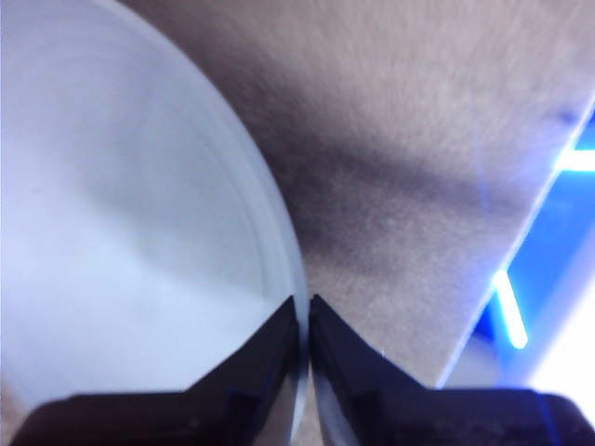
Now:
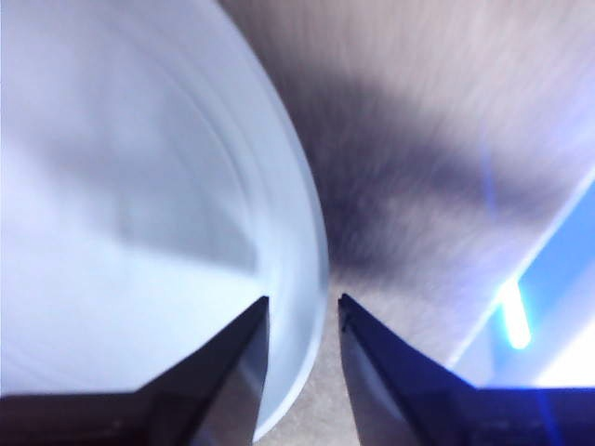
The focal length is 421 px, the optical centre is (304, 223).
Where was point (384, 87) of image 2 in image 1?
[380, 128]
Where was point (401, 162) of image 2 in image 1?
[396, 185]
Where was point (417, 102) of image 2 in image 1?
[406, 138]
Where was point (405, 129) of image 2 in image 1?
[398, 159]
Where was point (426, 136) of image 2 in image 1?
[414, 164]
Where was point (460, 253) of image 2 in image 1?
[450, 259]
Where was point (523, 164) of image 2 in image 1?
[492, 183]
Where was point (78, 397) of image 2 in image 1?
on the gripper
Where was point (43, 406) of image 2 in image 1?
on the gripper
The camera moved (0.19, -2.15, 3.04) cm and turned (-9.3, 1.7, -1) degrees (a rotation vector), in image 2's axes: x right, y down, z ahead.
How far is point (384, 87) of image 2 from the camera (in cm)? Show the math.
Same point in image 1: (380, 128)
Lens distortion: small
With the camera's turn undone = (380, 128) rotated by (9.3, -1.7, 1) degrees = (373, 55)
Shift in y = 55 - 87 = -32 px
Pixels from centre = 55 - 223 = -168 px
Depth = (focal length × move down - pixels from centre × move ahead) / shift = (421 × (-2.15) - (-168) × 3.04) / (-32) = (-905.15 - (-510.72)) / (-32) = -394.43 / (-32) = 12.3 cm
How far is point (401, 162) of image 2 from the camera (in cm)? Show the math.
Same point in image 1: (396, 185)
Lens distortion: small
With the camera's turn undone = (396, 185) rotated by (9.3, -1.7, 1) degrees = (387, 116)
Shift in y = 116 - 162 = -46 px
Pixels from centre = 116 - 223 = -107 px
Depth = (focal length × move down - pixels from centre × move ahead) / shift = (421 × (-2.15) - (-107) × 3.04) / (-46) = (-905.15 - (-325.28)) / (-46) = -579.87 / (-46) = 12.6 cm
